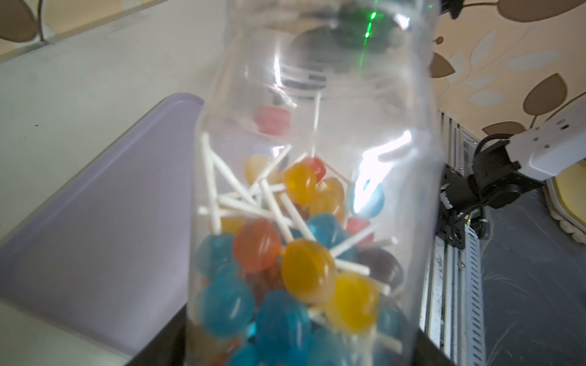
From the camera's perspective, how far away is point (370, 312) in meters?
0.084

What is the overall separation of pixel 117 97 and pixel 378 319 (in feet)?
1.398

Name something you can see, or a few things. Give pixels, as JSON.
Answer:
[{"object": "candies", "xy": [304, 269]}]

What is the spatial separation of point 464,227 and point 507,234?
0.473 ft

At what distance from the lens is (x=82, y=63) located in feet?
1.065

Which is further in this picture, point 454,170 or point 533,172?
point 454,170

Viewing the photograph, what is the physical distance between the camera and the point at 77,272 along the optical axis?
219mm

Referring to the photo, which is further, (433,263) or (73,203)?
(433,263)

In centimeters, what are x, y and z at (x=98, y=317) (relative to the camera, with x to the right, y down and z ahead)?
(-20.1, 13.1, 21.1)

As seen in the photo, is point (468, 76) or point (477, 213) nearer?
point (477, 213)

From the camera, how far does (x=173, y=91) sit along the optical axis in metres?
0.355

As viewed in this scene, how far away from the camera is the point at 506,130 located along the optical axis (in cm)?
59.0

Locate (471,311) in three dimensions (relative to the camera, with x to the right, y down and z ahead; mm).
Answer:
(313, 212, 357)

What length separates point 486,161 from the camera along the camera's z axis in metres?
0.374

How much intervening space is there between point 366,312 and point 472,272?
18.72 inches

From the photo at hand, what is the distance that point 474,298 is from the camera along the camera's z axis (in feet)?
1.221

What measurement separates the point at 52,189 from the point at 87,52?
0.763ft

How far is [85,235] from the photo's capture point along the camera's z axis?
23.4 centimetres
